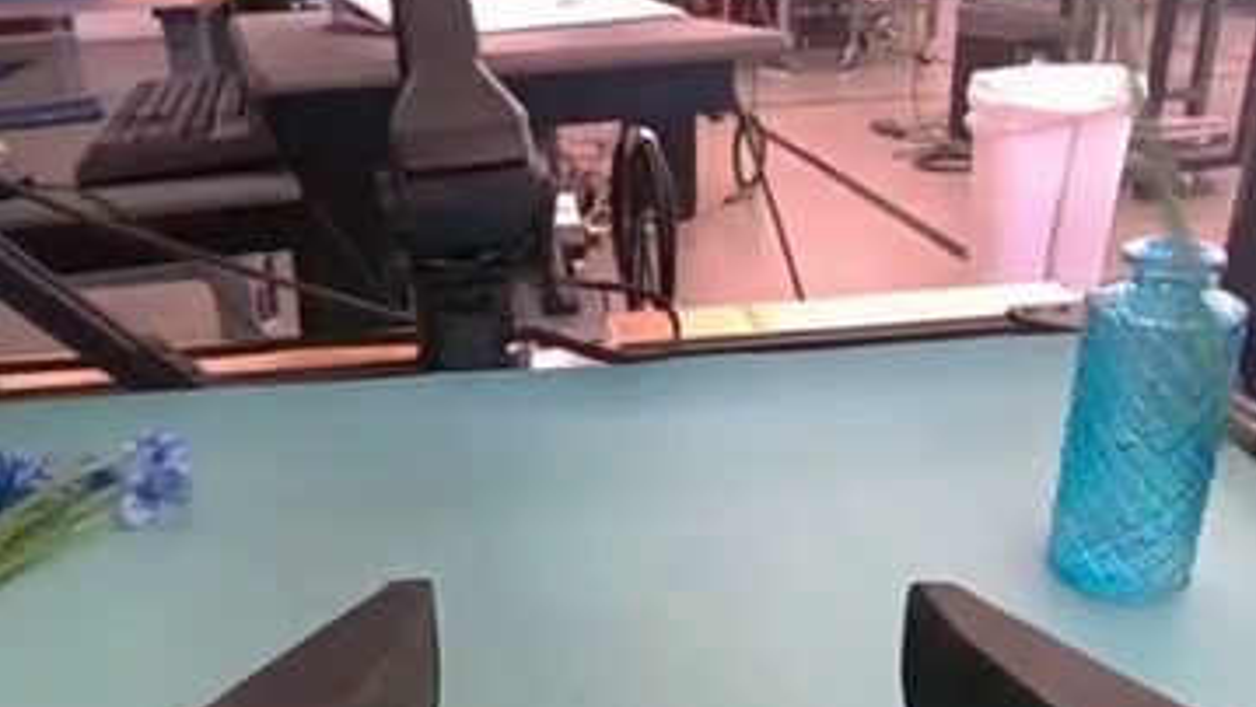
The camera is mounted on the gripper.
how long the vase at (1166, 320) is (centimetres)? Tell me briefly.
Answer:
The length of the vase at (1166, 320) is about 13.6 cm.
Compute the depth of the vase at (1166, 320) in camera coordinates. Report lengths in centimetres. Tell me briefly.
Answer:
Looking through the camera, the vase at (1166, 320) is about 39.8 cm away.
